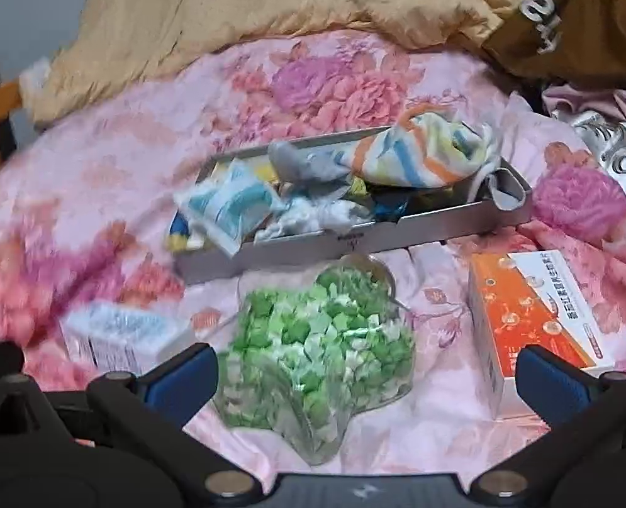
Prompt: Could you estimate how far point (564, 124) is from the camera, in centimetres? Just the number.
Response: 49.0

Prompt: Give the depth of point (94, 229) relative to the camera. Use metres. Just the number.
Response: 0.469

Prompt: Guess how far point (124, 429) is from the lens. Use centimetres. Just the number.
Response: 7.2

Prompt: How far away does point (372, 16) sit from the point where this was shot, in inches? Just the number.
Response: 28.7

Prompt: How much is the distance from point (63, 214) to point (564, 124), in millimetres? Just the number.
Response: 589

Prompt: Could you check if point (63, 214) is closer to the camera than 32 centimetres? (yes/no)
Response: no

